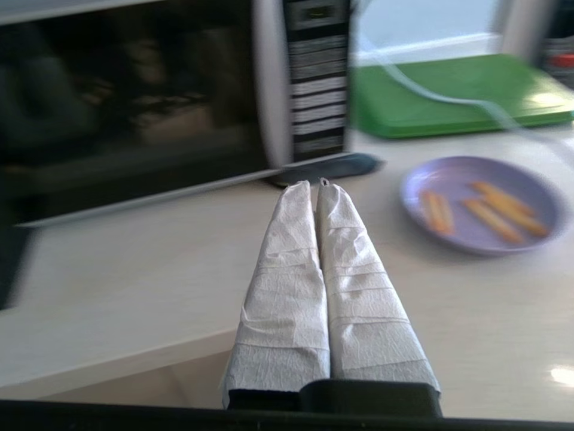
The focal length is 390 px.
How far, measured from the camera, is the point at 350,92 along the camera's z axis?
0.53 meters

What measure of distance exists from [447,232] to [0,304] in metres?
0.56

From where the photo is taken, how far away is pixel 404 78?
80.7cm

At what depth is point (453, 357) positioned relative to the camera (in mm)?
383

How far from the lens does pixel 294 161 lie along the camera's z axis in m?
0.58

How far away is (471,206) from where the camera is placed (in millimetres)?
536

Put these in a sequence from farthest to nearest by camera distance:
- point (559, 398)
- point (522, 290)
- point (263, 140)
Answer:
point (263, 140), point (522, 290), point (559, 398)

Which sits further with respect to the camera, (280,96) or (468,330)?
(280,96)

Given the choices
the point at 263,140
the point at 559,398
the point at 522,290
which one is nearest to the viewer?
the point at 559,398

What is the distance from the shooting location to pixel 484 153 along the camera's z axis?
0.63 meters

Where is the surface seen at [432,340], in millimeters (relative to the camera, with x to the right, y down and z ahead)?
(149, 128, 397)

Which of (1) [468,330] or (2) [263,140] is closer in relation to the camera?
(1) [468,330]

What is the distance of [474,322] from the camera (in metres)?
0.41

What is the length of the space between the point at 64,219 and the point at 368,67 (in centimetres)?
67.7

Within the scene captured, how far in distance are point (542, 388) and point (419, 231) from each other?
21.8 cm

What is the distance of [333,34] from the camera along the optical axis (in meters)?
0.47

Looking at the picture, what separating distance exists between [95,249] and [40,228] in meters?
0.11

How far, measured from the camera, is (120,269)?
0.48 meters

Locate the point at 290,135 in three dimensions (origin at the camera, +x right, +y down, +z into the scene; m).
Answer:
(0.005, -0.113, 0.548)

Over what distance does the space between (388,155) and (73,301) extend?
510 millimetres

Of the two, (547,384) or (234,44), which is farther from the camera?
(234,44)

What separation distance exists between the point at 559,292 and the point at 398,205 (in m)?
0.21

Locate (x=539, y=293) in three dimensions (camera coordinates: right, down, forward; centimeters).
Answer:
(28.2, 8.7, 43.5)
